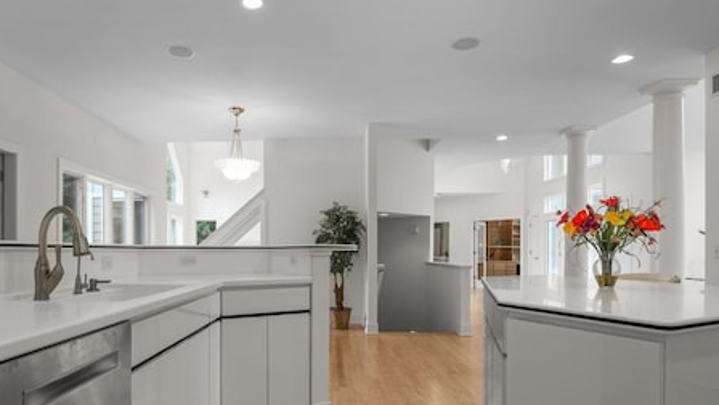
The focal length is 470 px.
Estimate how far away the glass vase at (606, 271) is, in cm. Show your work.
Edges: (608, 252), (607, 287)
Real size ≈ 17.1 cm
Apparent size = √((608 − 607)² + (287 − 252)²) = 35 px
Depth = focal length × real size ÷ apparent size = 470 × 17.1 ÷ 35 = 229.6 cm
